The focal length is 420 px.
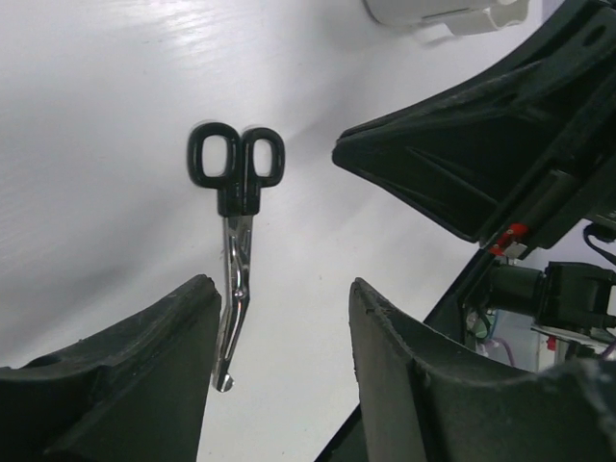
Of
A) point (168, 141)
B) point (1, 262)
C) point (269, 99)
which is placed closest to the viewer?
point (1, 262)

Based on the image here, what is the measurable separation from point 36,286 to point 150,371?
0.108 meters

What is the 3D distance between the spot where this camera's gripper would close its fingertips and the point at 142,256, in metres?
0.077

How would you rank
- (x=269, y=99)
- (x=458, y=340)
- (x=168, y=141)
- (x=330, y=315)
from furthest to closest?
(x=458, y=340) > (x=330, y=315) > (x=269, y=99) > (x=168, y=141)

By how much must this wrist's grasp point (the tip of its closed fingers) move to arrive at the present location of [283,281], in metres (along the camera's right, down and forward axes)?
(-0.006, 0.014, 0.114)

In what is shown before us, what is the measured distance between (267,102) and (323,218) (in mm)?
89

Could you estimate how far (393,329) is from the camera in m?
0.094

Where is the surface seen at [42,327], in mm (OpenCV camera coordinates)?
(-104, 38, 159)

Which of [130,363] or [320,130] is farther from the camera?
[320,130]

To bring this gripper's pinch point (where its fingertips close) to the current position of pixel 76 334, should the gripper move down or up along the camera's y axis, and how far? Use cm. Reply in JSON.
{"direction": "down", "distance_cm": 2.5}

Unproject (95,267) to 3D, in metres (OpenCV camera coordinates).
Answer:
(-0.089, 0.015, 0.172)

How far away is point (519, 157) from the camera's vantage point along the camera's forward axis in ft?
0.567

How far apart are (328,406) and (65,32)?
0.289 meters

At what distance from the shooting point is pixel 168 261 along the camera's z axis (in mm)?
199

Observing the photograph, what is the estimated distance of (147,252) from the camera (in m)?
0.189

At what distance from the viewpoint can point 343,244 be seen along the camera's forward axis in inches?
12.12

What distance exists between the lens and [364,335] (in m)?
0.103

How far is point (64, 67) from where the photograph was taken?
0.506 ft

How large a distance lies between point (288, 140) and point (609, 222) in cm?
16.6

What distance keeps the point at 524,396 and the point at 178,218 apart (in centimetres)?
18.3

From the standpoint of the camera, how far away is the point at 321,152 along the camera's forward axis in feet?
0.905

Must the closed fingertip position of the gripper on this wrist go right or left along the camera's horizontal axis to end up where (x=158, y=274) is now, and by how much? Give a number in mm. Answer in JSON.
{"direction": "left", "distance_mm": 62}

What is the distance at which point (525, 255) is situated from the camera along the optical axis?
0.191m

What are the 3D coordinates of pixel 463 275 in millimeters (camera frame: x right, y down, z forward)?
(190, 55, 516)

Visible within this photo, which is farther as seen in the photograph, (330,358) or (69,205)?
(330,358)

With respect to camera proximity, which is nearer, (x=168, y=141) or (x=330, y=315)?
(x=168, y=141)

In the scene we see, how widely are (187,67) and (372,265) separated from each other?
0.697 ft
